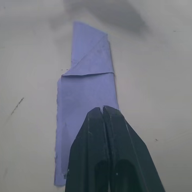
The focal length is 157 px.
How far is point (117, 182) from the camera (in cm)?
5.8
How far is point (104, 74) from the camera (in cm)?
11.9
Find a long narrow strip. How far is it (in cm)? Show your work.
Location: (87, 91)
Edge pixels: (57, 103), (118, 105)
Span in the image = sqrt((118 - 57)^2 + (105 - 103)^2) = 61 px
True span: about 4.3 cm
Depth = focal length * true span / span in the image = 157 * 4.3 / 61 = 11.1 cm
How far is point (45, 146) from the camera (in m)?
0.096
